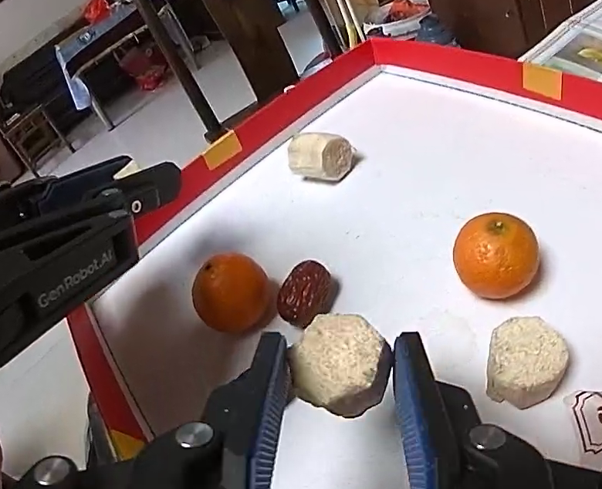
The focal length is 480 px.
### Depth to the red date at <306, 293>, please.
18.8 centimetres.

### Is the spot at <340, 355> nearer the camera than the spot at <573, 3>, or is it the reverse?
The spot at <340, 355>.

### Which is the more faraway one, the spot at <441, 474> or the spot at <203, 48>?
The spot at <203, 48>.

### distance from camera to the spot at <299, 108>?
30.2 centimetres.

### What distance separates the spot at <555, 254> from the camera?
17.1 centimetres.

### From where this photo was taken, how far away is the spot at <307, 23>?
318.6 centimetres.

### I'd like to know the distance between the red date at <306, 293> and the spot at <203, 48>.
413.1 centimetres.

